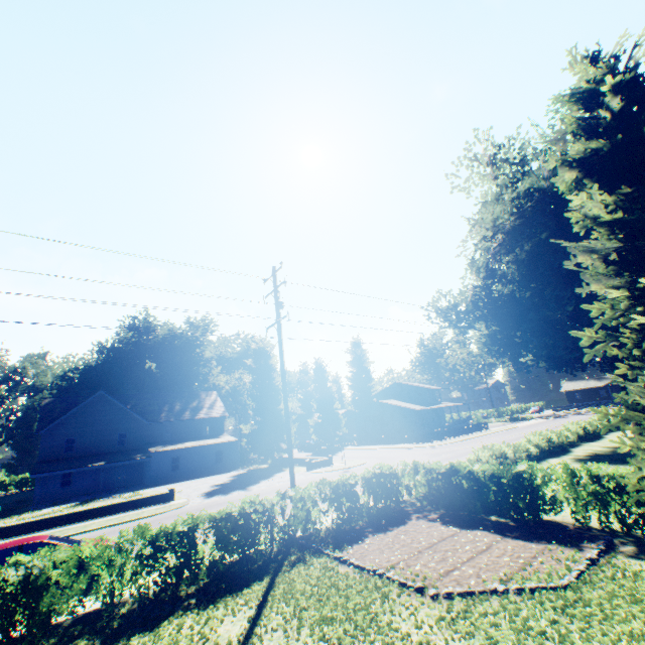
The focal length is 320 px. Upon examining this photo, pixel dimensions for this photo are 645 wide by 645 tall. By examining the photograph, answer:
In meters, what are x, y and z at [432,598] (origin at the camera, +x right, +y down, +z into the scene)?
(2.47, 6.16, 7.21)

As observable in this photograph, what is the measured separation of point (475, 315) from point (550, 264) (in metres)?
6.49

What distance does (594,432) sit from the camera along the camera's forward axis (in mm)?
28281

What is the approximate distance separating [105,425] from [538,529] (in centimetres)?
4374

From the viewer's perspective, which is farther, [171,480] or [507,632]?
[171,480]

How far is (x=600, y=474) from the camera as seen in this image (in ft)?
30.5

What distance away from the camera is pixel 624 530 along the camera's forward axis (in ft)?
30.1

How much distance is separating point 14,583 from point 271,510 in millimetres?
6658

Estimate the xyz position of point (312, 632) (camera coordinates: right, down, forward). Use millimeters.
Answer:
(-193, 6257, 6512)

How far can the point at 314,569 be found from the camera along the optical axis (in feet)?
30.5

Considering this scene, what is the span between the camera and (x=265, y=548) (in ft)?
35.2

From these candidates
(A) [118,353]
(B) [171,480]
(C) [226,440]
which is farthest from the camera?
(A) [118,353]

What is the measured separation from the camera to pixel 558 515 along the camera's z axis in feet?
36.8

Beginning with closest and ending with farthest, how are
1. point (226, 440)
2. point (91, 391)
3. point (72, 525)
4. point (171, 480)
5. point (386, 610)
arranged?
point (386, 610) < point (72, 525) < point (171, 480) < point (226, 440) < point (91, 391)

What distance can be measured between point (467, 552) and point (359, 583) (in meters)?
3.37

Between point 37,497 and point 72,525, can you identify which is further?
point 37,497

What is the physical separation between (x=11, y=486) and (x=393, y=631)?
228 ft

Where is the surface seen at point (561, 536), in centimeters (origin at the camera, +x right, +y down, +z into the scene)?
(707, 633, 953)

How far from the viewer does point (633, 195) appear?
695 centimetres

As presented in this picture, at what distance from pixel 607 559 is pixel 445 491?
271 inches

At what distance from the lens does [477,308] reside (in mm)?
25484

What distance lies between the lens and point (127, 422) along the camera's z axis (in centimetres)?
3991

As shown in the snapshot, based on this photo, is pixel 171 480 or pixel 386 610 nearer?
pixel 386 610
